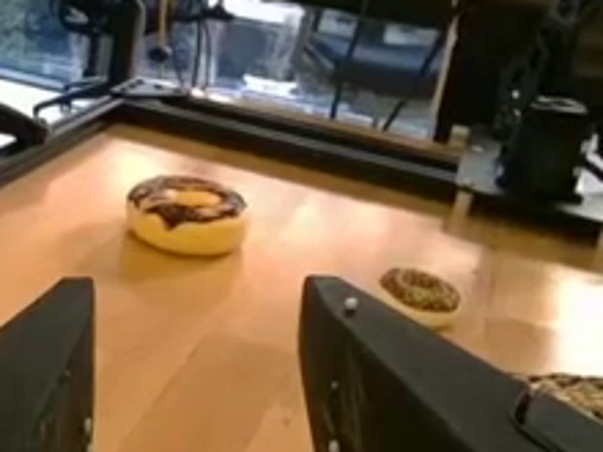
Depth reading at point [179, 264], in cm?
56.4 cm
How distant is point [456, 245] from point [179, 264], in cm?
22.6 cm
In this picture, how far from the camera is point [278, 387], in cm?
45.8 cm
